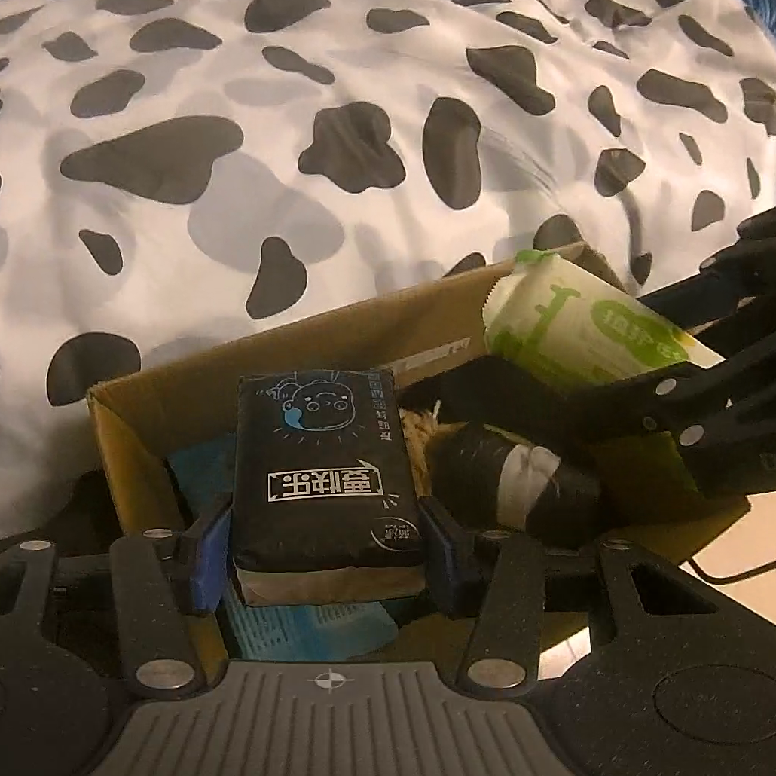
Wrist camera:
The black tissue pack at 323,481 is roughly 4.5 cm across.
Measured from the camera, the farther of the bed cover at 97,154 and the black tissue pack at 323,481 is the bed cover.
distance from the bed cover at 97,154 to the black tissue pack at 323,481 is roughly 26.3 cm
